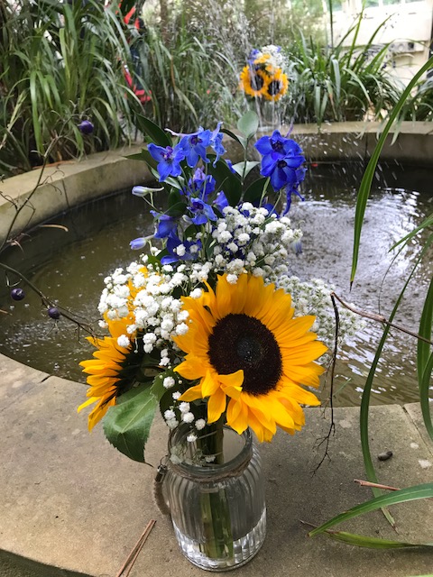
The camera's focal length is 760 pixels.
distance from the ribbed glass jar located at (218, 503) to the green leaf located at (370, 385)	18.3 cm
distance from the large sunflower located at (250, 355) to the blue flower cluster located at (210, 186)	14.9 cm
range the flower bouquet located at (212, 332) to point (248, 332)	3.3 cm
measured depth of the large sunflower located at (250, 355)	65.1 cm
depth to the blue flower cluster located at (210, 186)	65.8 cm
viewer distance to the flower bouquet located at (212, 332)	65.1 cm
